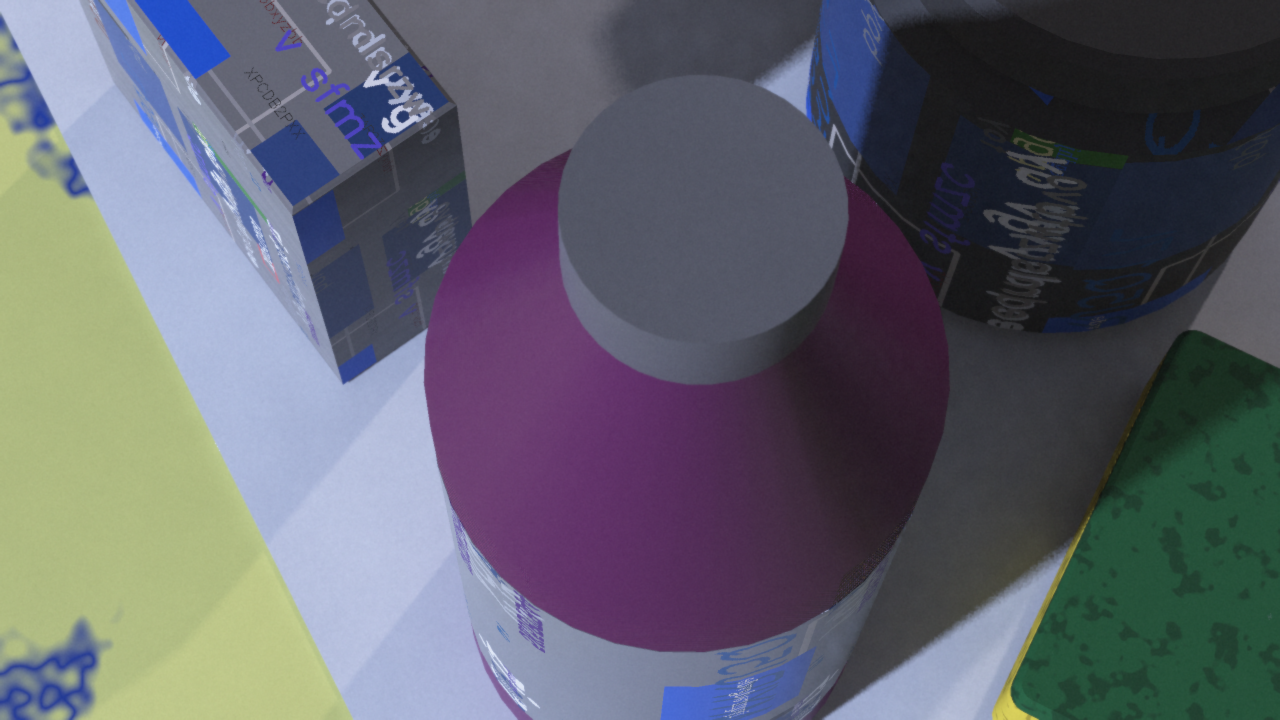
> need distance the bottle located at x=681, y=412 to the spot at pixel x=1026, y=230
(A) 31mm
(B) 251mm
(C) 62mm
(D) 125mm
(D) 125mm
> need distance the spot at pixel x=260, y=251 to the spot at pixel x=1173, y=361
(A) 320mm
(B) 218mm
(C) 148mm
(C) 148mm
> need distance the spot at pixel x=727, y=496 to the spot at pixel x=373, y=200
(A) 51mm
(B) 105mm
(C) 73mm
(B) 105mm
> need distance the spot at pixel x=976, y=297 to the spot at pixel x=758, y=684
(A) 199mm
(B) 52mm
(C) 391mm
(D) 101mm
(D) 101mm
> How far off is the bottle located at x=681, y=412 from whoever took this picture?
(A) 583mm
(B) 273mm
(B) 273mm
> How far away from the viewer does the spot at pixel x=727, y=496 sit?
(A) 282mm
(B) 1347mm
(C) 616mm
(A) 282mm
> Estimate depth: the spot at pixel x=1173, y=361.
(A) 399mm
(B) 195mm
(A) 399mm
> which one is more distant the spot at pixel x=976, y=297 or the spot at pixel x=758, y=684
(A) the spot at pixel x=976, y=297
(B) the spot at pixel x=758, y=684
(A) the spot at pixel x=976, y=297
